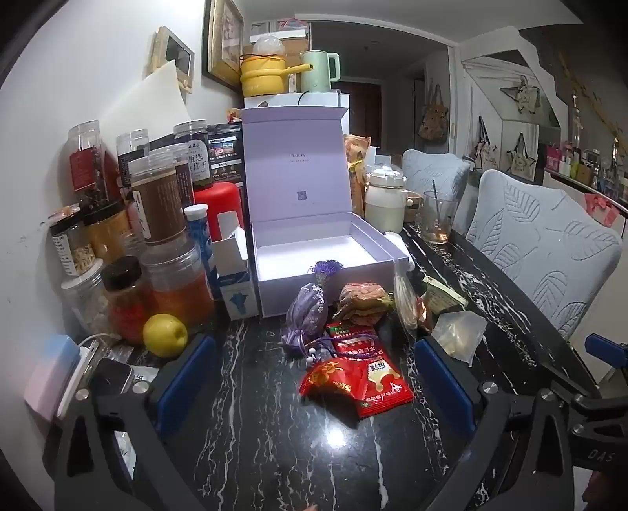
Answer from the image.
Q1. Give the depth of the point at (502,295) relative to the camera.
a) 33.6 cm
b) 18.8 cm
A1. a

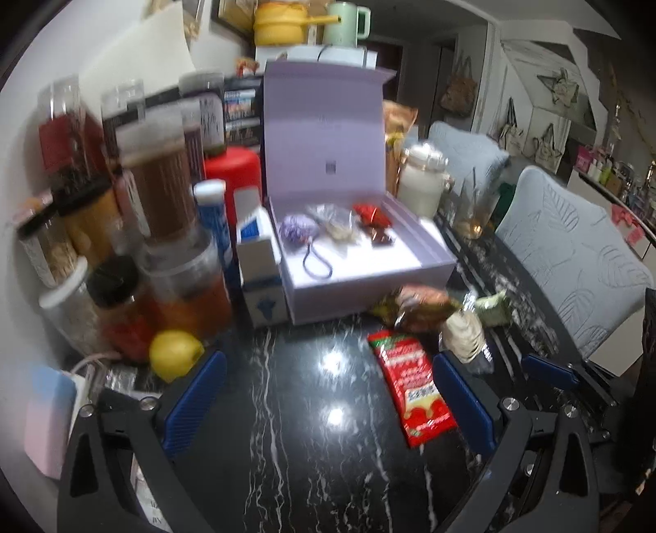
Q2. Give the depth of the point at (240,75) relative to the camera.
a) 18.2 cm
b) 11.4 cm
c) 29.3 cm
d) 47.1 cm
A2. c

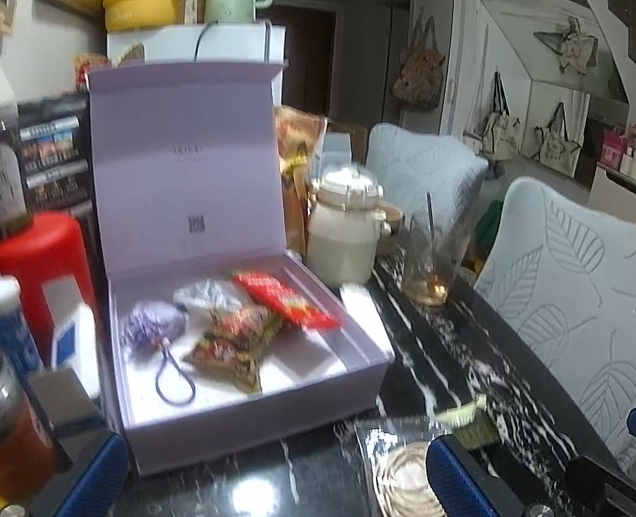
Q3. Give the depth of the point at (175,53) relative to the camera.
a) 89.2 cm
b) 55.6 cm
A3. a

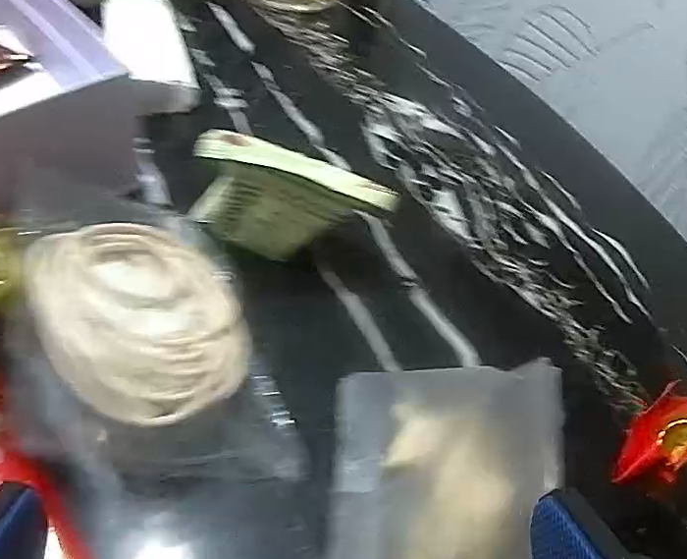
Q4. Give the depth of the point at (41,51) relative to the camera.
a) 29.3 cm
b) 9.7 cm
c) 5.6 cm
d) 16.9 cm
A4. a

